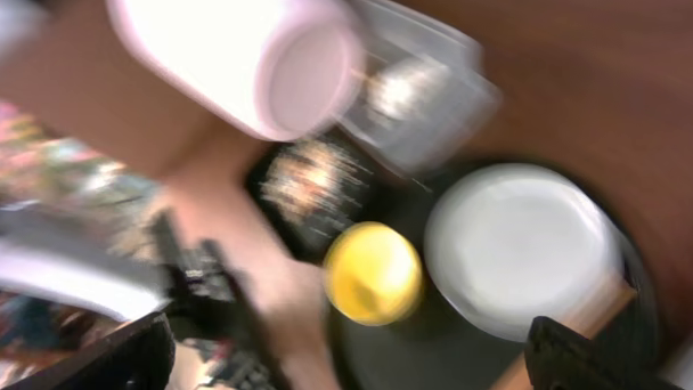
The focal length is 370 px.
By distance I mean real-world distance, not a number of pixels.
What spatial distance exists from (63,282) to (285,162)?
0.40m

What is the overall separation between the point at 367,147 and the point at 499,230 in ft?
0.85

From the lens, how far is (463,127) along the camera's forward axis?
53.7 cm

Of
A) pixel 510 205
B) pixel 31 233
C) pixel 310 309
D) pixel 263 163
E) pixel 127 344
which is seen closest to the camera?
pixel 127 344

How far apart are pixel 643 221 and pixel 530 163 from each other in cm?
13.2

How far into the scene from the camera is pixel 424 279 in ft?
1.54

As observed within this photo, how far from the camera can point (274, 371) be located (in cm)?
52.4

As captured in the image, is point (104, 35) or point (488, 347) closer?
point (488, 347)

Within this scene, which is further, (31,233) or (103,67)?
(103,67)

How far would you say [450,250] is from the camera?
0.46m

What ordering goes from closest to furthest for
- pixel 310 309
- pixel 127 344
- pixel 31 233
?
pixel 127 344 → pixel 31 233 → pixel 310 309

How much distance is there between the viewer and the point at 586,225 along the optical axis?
392mm

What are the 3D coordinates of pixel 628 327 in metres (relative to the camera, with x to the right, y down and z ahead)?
(0.265, 0.125, 0.341)

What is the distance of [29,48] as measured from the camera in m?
0.69

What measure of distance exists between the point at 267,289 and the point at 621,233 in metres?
0.48

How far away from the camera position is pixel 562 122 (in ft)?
1.52

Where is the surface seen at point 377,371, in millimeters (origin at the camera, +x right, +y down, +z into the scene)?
(39, 216, 451)

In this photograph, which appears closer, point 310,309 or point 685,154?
point 685,154

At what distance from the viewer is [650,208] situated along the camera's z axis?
1.234ft

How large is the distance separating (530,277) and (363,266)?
20.5 centimetres

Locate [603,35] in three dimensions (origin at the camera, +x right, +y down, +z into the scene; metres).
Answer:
(0.339, -0.210, 0.483)

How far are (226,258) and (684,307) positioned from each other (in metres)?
0.64

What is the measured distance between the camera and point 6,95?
2.328ft
